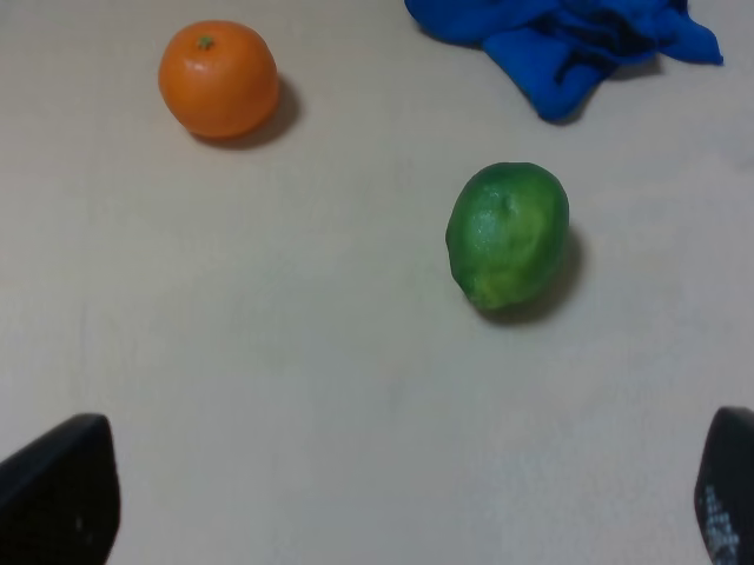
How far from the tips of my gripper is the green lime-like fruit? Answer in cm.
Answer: 25.1 cm.
